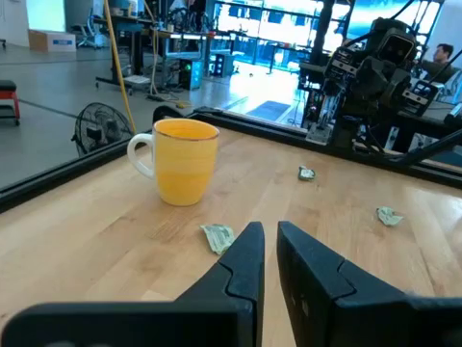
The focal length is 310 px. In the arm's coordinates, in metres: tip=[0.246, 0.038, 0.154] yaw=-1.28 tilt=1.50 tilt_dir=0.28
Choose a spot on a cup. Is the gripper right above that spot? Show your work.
Cup: at (182, 140)
Where the gripper would land: below the picture
Gap right in the picture: about -0.071 m
Gap up in the picture: about 0.270 m
Picture right, in the arm's axes = (cos(yaw), sin(yaw)) = (cos(-1.28), sin(-1.28)) = (0.287, -0.958)
Picture up, in the arm's axes = (-sin(yaw), cos(yaw)) = (0.958, 0.287)
Move = gap right * picture right + gap up * picture up = -0.071 * (0.287, -0.958) + 0.270 * (0.958, 0.287) = (0.238, 0.146) m
New position = tip + move = (0.246, 0.038) + (0.238, 0.146) = (0.484, 0.184) m
Distance to move = sqrt(0.238^2 + 0.146^2) = 0.279 m
Lined up (within 0.02 m)? 0.279 >= 0.02, so no
